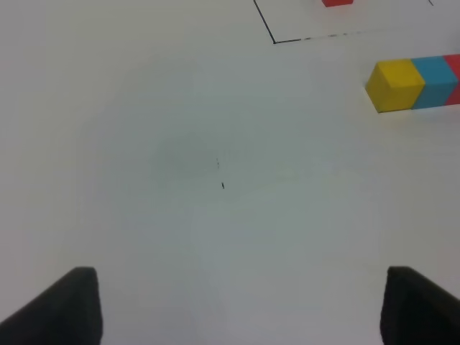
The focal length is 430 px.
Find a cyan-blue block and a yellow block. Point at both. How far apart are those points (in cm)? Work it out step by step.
Cyan-blue block: at (433, 68), depth ~ 46.1 cm
Yellow block: at (395, 85), depth ~ 44.4 cm
Offset across the image ~ 5.0 cm
Depth offset = 46.1 - 44.4 = 1.7 cm
Straight-line distance = sqrt(offset across the image**2 + depth offset**2) = sqrt(5.0**2 + 1.7**2) = 5.3 cm
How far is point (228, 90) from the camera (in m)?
0.481
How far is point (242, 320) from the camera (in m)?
0.339
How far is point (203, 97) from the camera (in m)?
0.473
